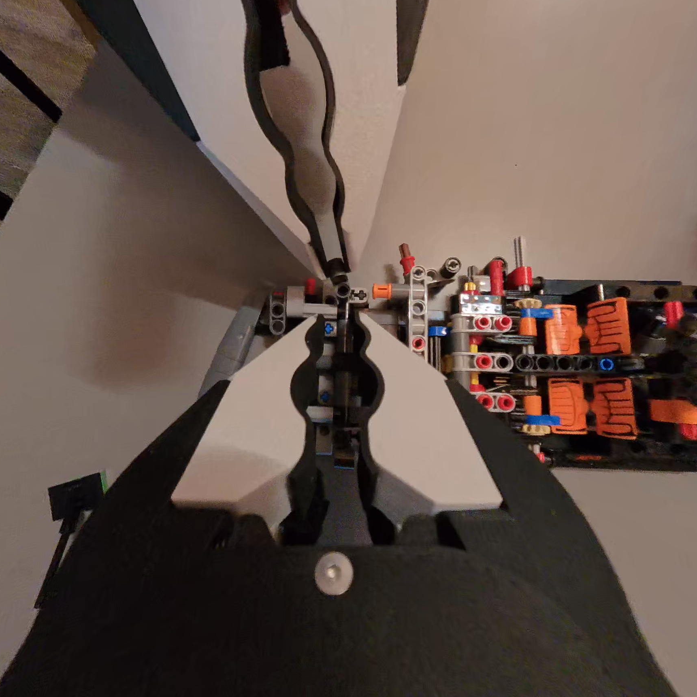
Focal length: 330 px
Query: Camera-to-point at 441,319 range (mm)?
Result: It's 154 millimetres away.
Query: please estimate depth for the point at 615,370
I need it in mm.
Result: I'd estimate 134 millimetres.
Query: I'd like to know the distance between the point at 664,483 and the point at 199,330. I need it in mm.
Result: Close to 240 millimetres.
